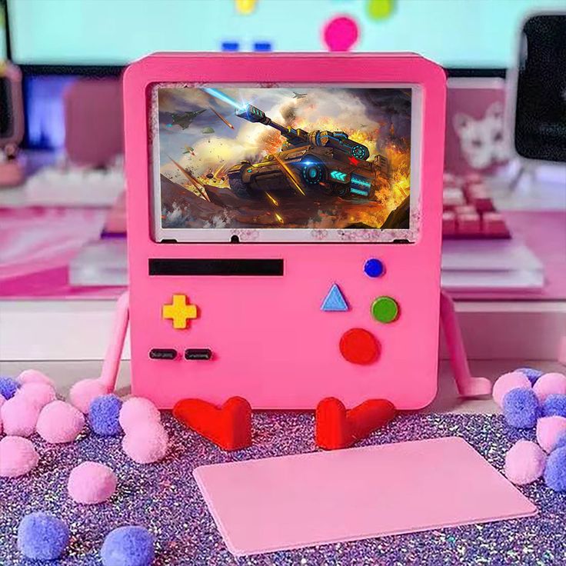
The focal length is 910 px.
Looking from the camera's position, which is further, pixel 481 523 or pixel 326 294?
pixel 326 294

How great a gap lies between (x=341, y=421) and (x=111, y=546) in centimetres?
22

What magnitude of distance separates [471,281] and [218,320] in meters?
0.27

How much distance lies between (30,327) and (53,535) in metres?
0.35

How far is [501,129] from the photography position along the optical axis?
829 mm

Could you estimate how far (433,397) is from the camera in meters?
0.73

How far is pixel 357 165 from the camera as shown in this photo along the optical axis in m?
0.70

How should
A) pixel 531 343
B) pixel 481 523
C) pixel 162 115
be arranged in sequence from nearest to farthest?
pixel 481 523 → pixel 162 115 → pixel 531 343

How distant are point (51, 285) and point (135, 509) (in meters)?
0.33

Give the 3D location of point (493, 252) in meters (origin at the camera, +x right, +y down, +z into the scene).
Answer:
(0.20, -0.03, 0.85)

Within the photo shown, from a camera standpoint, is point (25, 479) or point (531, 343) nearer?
point (25, 479)

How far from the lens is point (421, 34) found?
2.66 feet

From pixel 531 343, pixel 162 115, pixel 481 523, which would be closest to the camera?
pixel 481 523

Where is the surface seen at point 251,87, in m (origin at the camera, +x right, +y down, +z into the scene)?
(-0.02, -0.15, 0.69)

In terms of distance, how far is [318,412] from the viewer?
0.68 meters

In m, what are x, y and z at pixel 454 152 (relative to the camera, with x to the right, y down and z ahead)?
(0.15, -0.12, 0.82)

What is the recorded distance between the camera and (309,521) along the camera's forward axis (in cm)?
56

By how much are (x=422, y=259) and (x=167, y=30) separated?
31 cm

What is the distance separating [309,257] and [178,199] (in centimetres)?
11

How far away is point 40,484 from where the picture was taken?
24.2 inches

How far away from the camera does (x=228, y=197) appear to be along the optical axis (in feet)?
2.31

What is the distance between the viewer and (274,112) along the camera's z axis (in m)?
0.69
